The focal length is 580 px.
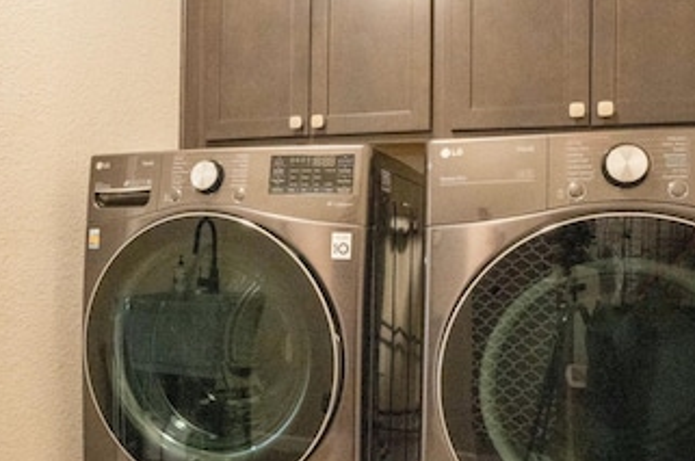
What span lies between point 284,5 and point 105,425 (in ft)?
4.04

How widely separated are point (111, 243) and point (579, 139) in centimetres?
97

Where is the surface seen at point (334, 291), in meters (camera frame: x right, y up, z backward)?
(-0.03, -0.12, -1.12)

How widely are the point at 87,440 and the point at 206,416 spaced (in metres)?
0.31

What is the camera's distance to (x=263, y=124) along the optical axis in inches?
66.9

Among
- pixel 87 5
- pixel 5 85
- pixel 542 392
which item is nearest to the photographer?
pixel 542 392

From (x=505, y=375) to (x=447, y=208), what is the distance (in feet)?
1.02

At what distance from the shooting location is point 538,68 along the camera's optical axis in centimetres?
152

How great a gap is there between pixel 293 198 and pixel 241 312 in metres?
0.27

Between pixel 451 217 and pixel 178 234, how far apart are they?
0.57m

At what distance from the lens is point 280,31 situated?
170 centimetres

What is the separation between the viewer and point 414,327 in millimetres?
1434

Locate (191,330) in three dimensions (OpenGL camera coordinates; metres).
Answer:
(-0.34, -0.22, -1.22)

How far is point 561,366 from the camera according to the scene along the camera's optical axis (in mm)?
1017

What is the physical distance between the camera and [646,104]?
1457 millimetres

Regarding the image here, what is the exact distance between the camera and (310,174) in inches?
45.9

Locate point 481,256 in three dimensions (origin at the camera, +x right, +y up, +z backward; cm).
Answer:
(23, -5, -105)

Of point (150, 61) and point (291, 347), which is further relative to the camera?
point (150, 61)

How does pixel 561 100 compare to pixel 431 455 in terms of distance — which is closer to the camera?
pixel 431 455

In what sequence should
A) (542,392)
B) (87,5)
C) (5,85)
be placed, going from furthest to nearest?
(87,5) → (5,85) → (542,392)

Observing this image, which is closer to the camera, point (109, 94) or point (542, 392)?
point (542, 392)

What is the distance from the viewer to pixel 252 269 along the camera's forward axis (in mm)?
1191

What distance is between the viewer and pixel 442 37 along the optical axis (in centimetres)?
159
